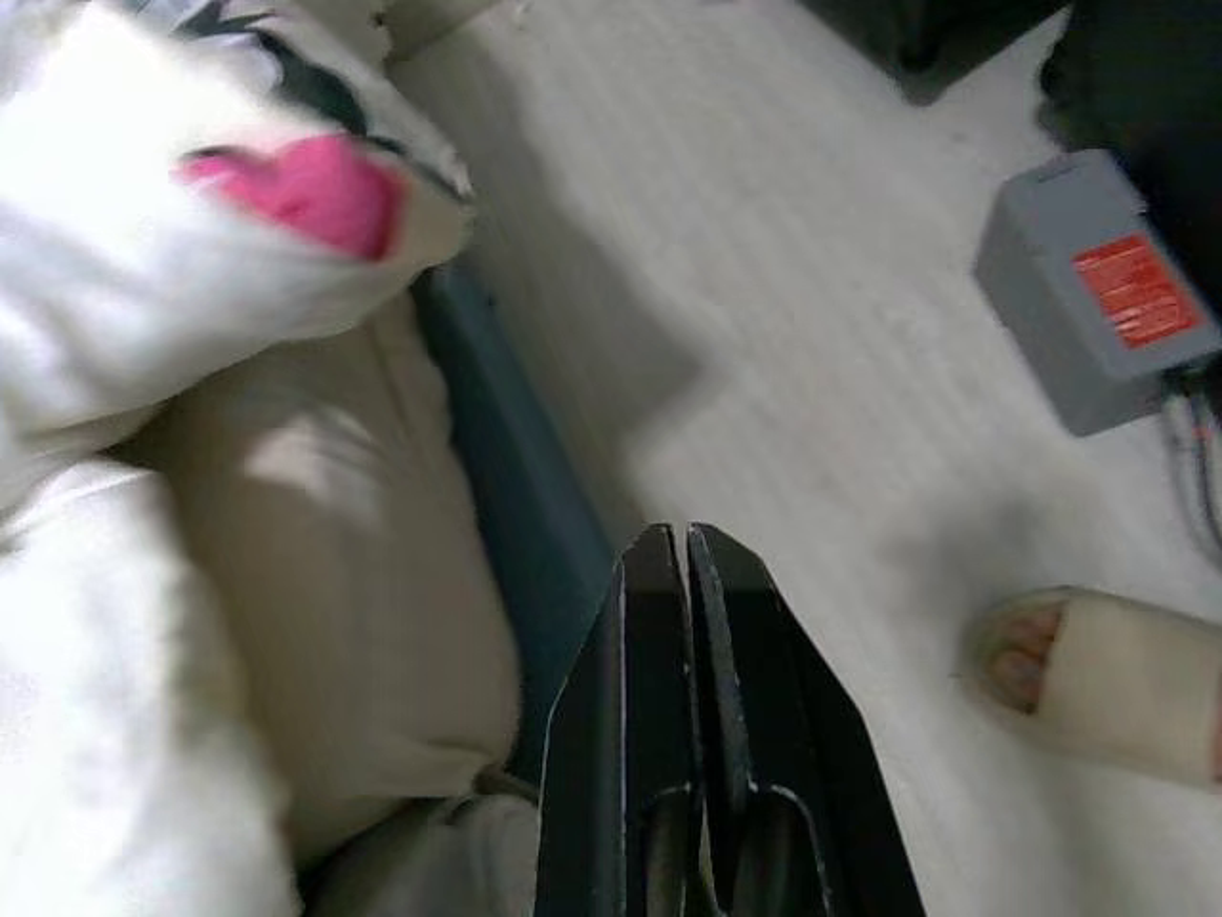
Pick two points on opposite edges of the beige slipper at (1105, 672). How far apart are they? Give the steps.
Real size ≈ 11.7 cm
Opposite edges: (1083, 757), (1125, 598)
Size in the image = √((1125 − 1083)² + (757 − 598)²) = 164 px
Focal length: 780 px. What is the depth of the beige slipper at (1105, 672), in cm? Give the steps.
Distance from the camera = focal length × real size / size in the image = 780 × 11.7 / 164 = 55.6 cm
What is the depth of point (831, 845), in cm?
6.2
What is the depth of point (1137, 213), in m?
0.57
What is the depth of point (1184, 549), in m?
0.60
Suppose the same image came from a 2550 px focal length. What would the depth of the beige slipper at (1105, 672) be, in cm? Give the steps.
Distance from the camera = focal length × real size / size in the image = 2550 × 11.7 / 164 = 181.9 cm
